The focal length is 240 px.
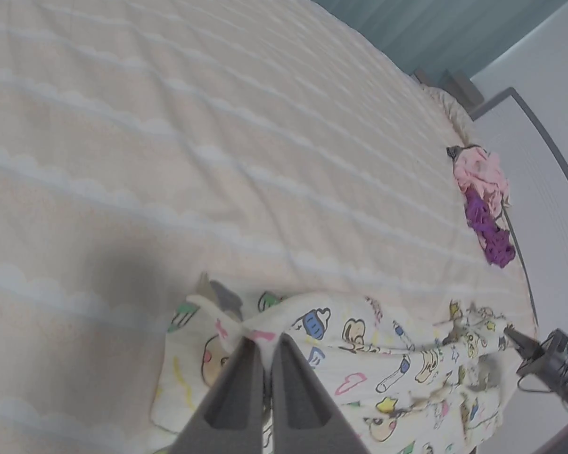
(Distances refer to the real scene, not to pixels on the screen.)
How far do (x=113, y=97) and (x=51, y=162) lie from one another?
8.7 centimetres

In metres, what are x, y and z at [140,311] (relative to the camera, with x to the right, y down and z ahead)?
(-0.092, 0.056, 0.140)

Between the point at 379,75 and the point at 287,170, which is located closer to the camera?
the point at 287,170

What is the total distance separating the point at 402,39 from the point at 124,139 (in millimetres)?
1681

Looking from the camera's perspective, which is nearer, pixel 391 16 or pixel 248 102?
pixel 248 102

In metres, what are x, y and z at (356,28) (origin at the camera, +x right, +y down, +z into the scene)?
(0.435, -1.116, 1.108)

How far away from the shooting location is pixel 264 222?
8.64 inches

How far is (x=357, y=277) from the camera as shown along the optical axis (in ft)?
0.866

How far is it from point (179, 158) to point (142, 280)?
107 millimetres

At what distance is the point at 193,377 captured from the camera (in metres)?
0.125

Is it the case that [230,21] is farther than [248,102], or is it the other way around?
[230,21]

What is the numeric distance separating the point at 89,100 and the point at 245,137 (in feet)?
0.523

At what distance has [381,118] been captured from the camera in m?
0.509

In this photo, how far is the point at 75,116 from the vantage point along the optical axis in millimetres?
150

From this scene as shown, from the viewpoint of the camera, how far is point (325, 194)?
285mm

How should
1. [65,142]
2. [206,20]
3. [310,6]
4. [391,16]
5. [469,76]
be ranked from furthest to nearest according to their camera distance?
[469,76]
[391,16]
[310,6]
[206,20]
[65,142]

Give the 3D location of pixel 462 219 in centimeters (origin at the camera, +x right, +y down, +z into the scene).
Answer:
(47.4, -1.4, 57.2)

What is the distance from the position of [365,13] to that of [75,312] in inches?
64.09

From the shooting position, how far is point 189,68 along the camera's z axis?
24.2cm

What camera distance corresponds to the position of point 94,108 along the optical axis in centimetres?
16.3

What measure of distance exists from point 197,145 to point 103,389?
204 millimetres

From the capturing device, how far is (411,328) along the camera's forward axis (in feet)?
0.783

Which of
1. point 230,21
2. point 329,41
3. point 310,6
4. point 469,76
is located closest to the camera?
point 230,21
